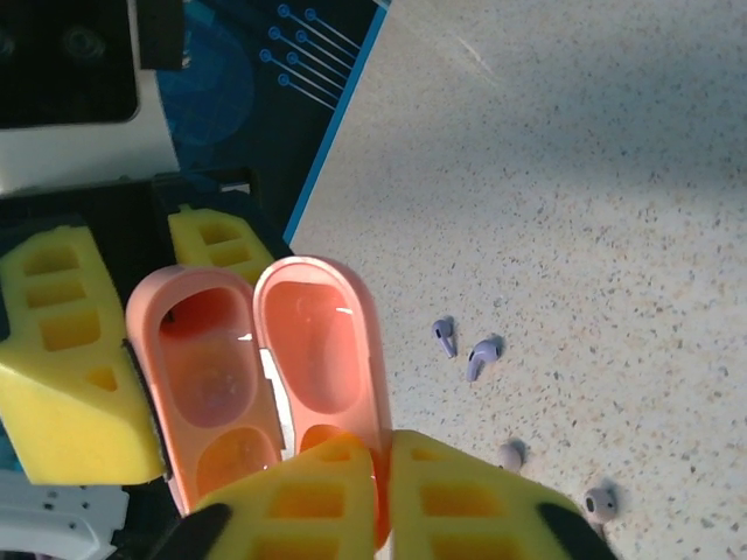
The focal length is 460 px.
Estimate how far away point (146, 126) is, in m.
0.138
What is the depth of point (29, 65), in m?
0.108
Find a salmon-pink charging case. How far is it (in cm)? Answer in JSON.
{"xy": [201, 326], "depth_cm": 8.9}
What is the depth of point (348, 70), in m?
0.775
